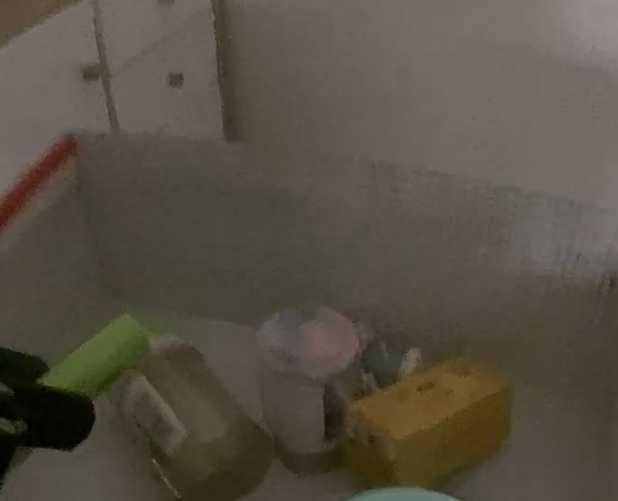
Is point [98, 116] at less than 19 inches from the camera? No.
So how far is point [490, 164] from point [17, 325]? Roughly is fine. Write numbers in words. Thirty-six inches.
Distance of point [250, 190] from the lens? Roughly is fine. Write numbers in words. Twelve inches.
